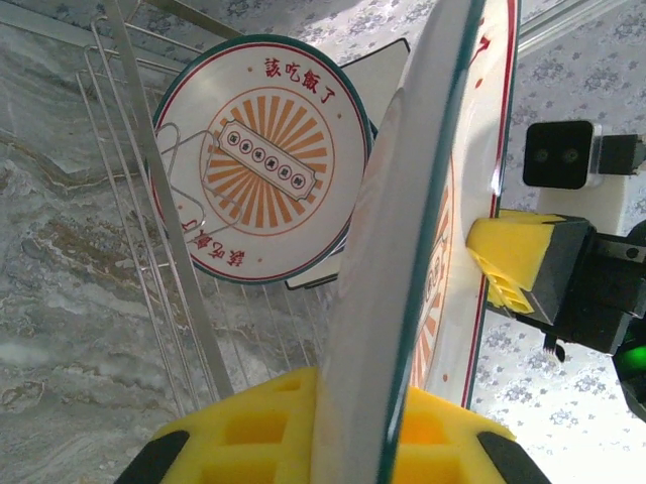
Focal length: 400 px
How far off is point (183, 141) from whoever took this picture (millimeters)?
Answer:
The depth is 317 mm.
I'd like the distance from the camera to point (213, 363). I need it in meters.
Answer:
About 0.235 m from the camera.
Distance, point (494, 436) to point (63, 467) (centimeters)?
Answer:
It comes to 29.0 cm.
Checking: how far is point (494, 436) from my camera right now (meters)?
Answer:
The depth is 0.061 m.
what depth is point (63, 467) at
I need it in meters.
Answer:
Approximately 0.246 m.
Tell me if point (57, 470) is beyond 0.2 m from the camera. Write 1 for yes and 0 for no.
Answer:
1
